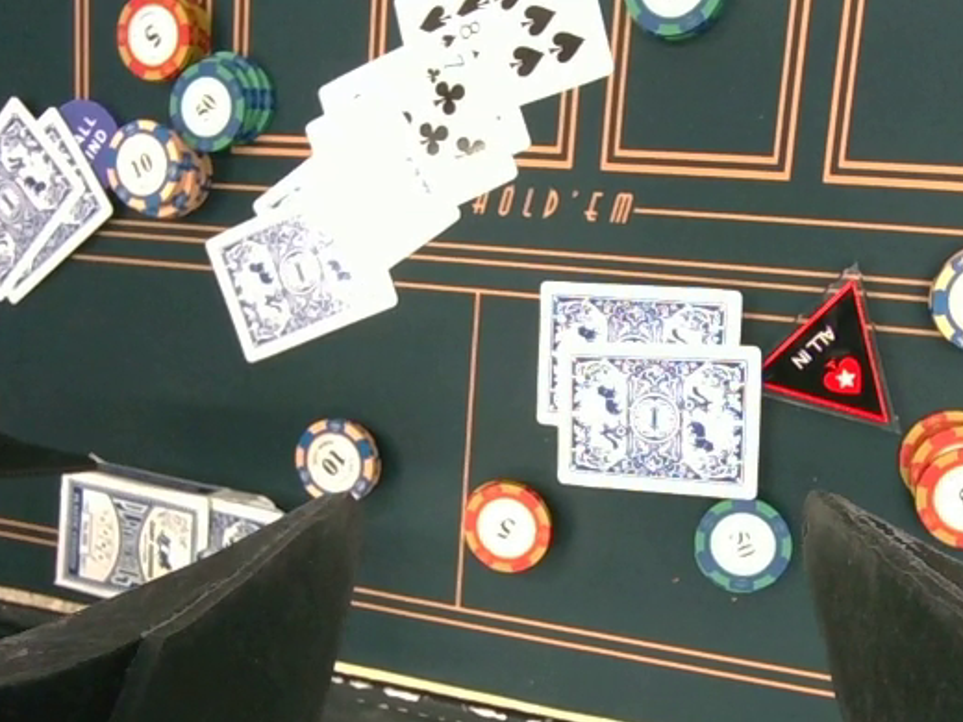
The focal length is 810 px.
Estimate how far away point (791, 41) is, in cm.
31.7
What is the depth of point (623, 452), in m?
0.351
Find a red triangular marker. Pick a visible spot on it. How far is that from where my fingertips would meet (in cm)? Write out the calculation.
Where the fingertips would meet: at (572, 557), depth: about 14.8 cm
Red triangular marker: at (832, 356), depth: about 32.2 cm
Forward = object depth - fingertip depth = 32.2 - 14.8 = 17.4 cm
Right of the fingertips: about 10.2 cm
Down from the fingertips: about -4.9 cm
Total distance = sqrt(forward^2 + right^2 + down^2) = sqrt(17.4^2 + 10.2^2 + (-4.9)^2) = 20.8 cm
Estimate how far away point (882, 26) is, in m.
0.308
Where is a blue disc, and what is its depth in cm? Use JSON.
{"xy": [86, 124], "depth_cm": 39.7}
